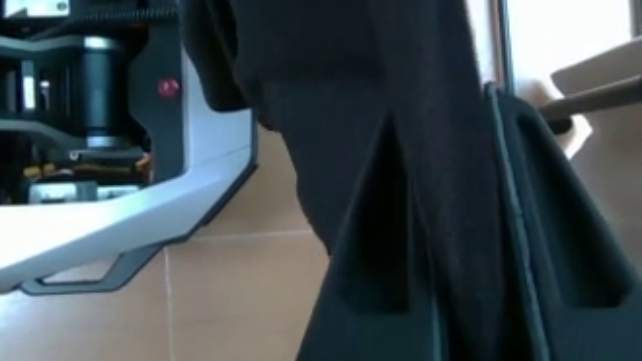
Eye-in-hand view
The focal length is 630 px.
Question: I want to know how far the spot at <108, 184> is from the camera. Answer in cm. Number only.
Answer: 99.6

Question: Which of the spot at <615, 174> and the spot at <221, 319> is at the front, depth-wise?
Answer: spot at <615, 174>

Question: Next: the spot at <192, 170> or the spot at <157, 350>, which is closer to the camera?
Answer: spot at <192, 170>

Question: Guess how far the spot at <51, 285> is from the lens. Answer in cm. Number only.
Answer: 99.6

